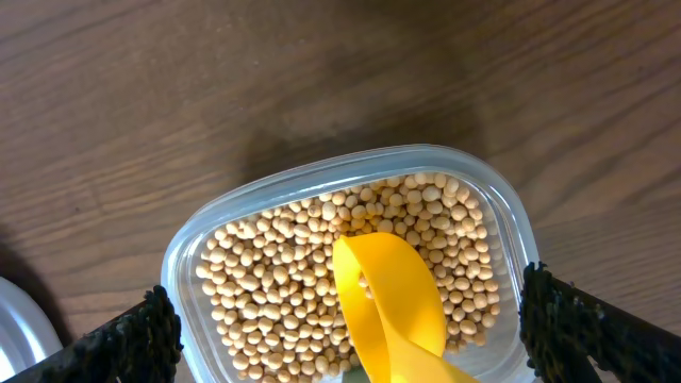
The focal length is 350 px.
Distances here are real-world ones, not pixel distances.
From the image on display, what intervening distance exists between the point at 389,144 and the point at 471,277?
0.09 meters

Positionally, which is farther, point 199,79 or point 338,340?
point 199,79

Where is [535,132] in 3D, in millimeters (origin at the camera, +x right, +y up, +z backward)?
(112, 32, -193)

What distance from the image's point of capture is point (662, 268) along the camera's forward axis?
0.20m

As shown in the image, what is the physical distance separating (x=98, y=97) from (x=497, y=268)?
0.26 meters

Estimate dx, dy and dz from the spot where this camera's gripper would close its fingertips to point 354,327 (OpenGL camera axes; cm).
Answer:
(0.8, -2.8, -6.4)

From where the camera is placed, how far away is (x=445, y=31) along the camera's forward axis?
0.19 meters

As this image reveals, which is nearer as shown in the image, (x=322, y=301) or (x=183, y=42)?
(x=322, y=301)

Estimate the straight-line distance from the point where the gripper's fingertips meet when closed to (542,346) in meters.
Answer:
0.05

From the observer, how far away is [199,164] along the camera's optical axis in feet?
0.73

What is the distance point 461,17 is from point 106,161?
0.24 metres

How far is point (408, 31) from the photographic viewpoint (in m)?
0.19

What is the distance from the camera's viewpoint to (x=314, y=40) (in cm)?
20.0

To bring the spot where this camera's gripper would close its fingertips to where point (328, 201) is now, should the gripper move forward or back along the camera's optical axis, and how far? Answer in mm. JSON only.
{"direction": "forward", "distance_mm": 76}

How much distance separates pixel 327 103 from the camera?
205mm

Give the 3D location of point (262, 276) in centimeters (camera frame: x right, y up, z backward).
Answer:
(-3.7, -4.3, -17.2)

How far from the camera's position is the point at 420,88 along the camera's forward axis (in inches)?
7.74

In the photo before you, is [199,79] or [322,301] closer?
[322,301]

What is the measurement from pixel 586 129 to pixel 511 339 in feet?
0.40

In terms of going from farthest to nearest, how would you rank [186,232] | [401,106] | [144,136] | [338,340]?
[144,136], [401,106], [338,340], [186,232]

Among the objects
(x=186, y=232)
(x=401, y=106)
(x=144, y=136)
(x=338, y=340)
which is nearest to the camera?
(x=186, y=232)

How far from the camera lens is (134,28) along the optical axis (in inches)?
8.37

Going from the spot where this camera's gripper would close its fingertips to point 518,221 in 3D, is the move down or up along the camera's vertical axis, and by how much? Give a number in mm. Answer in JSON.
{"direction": "up", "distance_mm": 22}

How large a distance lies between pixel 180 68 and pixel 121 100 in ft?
0.15

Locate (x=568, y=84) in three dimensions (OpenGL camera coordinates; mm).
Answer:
(126, 57, -187)

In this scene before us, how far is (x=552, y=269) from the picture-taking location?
20.6 cm

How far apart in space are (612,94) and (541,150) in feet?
0.15
